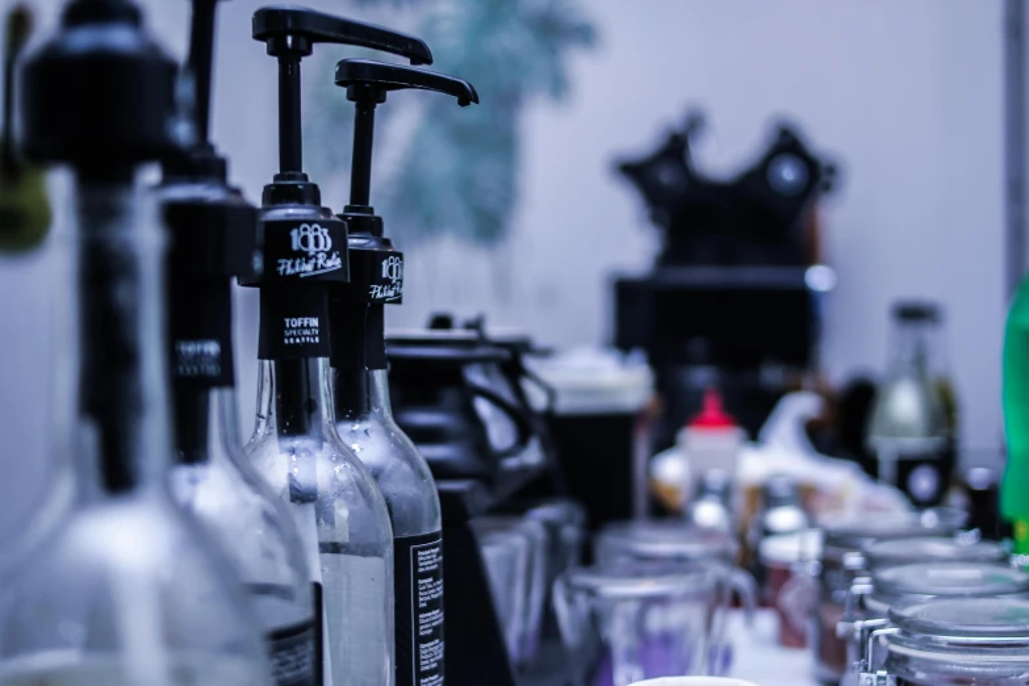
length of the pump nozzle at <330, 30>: 8.5 centimetres
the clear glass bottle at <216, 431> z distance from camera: 77.5 centimetres
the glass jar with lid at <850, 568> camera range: 126.9 centimetres
